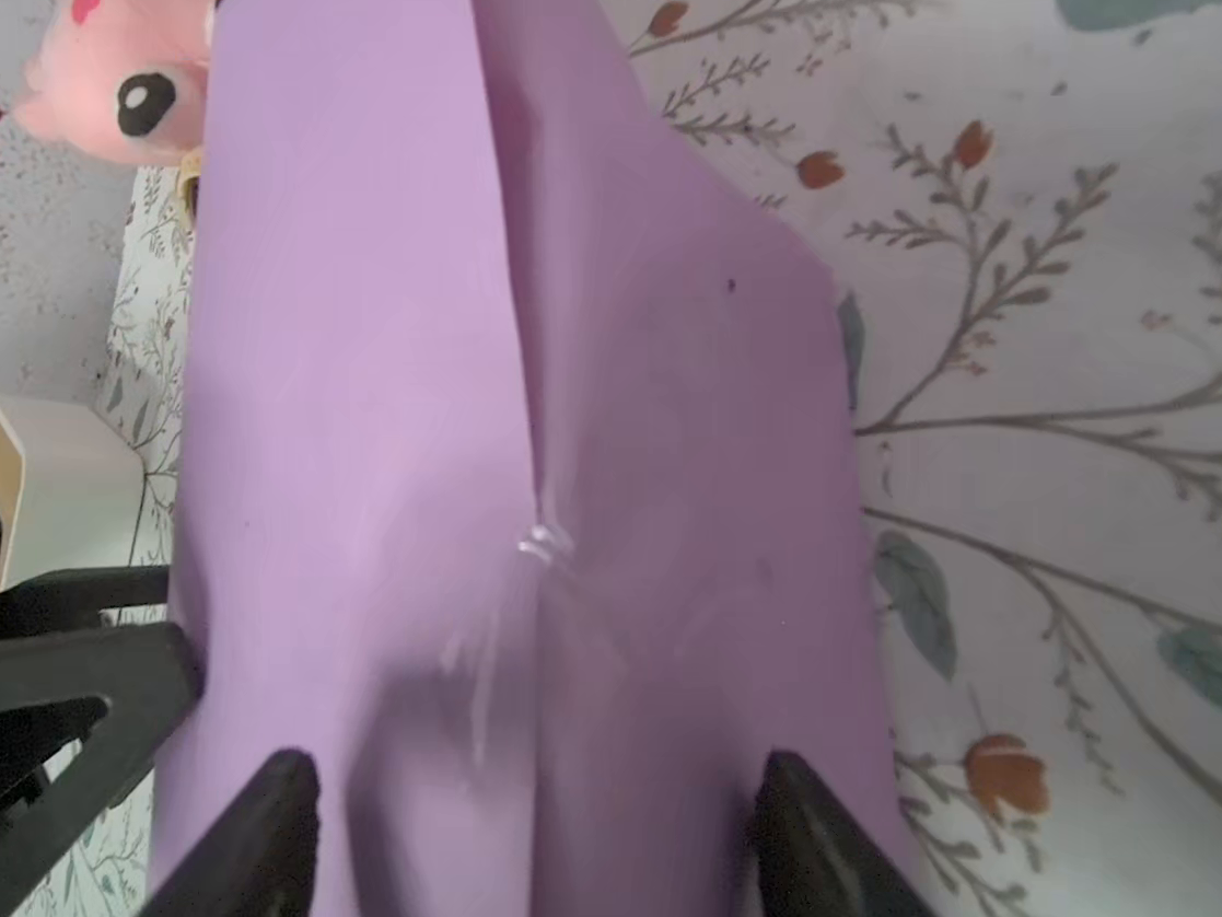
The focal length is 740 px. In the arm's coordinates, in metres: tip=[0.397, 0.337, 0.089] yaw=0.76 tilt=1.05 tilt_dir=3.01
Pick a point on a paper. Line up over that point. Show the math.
Paper: at (380, 248)
Going straight down, the gripper lands at: (528, 793)
Offset right in the image: about -0.007 m
Offset up in the image: about 0.067 m
Image right, in the arm's axes = (cos(yaw), sin(yaw)) = (cos(0.76), sin(0.76)) = (0.725, 0.689)
Image up, in the arm's axes = (-sin(yaw), cos(yaw)) = (-0.689, 0.725)
Move = offset right * image right + offset up * image up = -0.007 * (0.725, 0.689) + 0.067 * (-0.689, 0.725) = (-0.051, 0.044) m
New position = tip + move = (0.397, 0.337) + (-0.051, 0.044) = (0.346, 0.381) m
Distance to move = sqrt((-0.051)^2 + 0.044^2) = 0.067 m
Lined up before moving (within 0.02 m)? 0.067 >= 0.02, so no
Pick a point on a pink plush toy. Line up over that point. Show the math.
Pink plush toy: at (128, 66)
Going straight down, the gripper lands at: (528, 793)
Offset right in the image: about -0.233 m
Offset up in the image: about 0.225 m
Image right, in the arm's axes = (cos(yaw), sin(yaw)) = (cos(0.76), sin(0.76)) = (0.725, 0.689)
Image up, in the arm's axes = (-sin(yaw), cos(yaw)) = (-0.689, 0.725)
Move = offset right * image right + offset up * image up = -0.233 * (0.725, 0.689) + 0.225 * (-0.689, 0.725) = (-0.324, 0.003) m
New position = tip + move = (0.397, 0.337) + (-0.324, 0.003) = (0.073, 0.340) m
Distance to move = sqrt((-0.324)^2 + 0.003^2) = 0.324 m
Lined up before moving (within 0.02 m)? 0.324 >= 0.02, so no
